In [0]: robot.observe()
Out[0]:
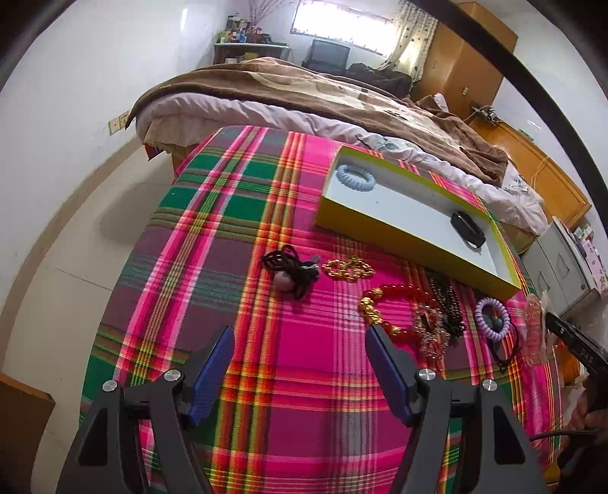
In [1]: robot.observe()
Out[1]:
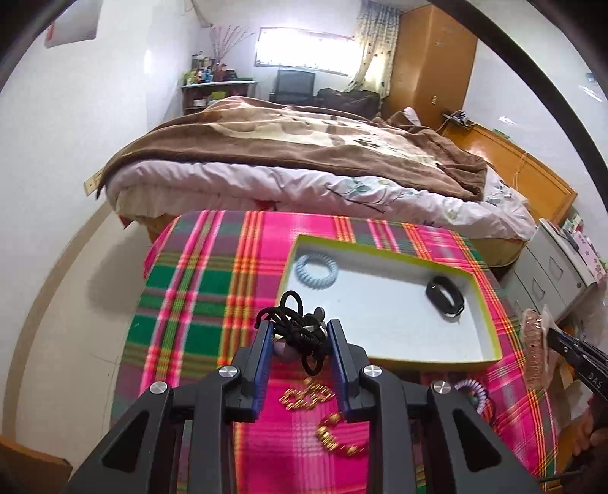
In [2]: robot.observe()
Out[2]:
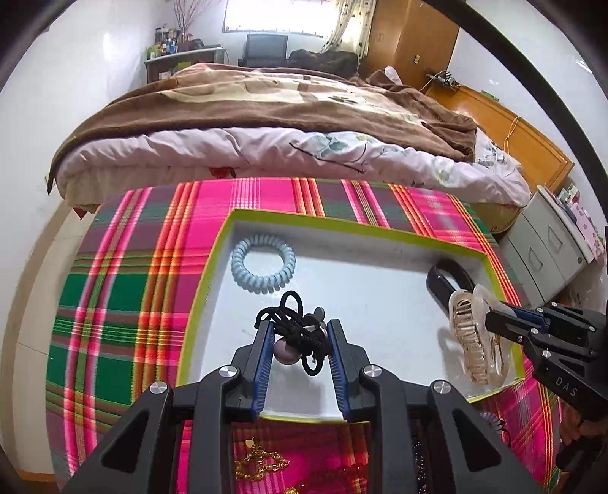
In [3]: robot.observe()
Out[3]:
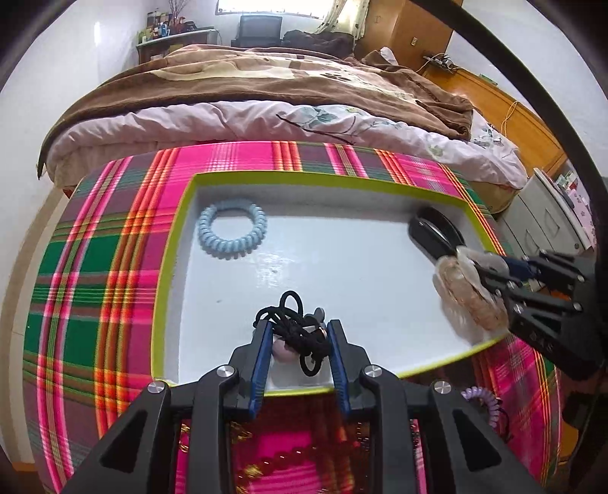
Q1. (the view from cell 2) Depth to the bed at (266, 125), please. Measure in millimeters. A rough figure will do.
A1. 501mm

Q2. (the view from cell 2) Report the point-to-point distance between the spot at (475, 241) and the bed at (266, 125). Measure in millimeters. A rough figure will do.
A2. 517mm

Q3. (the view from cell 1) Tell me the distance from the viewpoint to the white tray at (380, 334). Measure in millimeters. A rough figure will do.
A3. 242mm

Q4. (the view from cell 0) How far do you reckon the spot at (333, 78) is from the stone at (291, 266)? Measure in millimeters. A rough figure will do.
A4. 1913mm

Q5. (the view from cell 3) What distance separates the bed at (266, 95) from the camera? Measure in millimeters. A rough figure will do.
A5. 461mm

